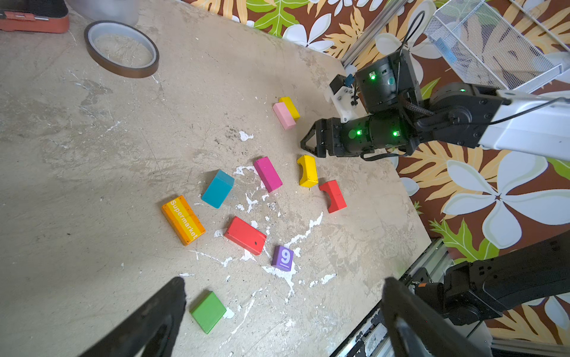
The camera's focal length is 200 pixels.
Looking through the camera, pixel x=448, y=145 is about 0.637 m away.
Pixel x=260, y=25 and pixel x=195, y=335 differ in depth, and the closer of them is pixel x=195, y=335.
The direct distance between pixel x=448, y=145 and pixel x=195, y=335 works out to 0.792 m.
